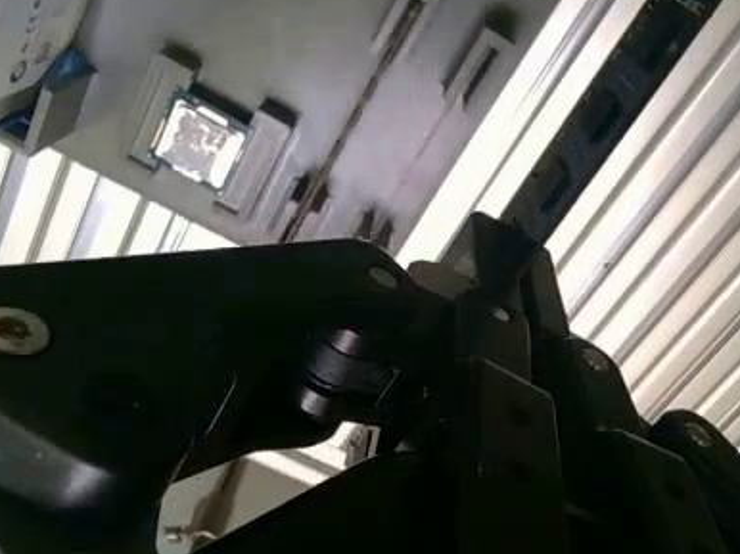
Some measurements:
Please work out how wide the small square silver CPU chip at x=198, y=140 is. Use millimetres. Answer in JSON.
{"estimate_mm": 36}
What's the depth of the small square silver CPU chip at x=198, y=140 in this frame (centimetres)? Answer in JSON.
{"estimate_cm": 33.7}
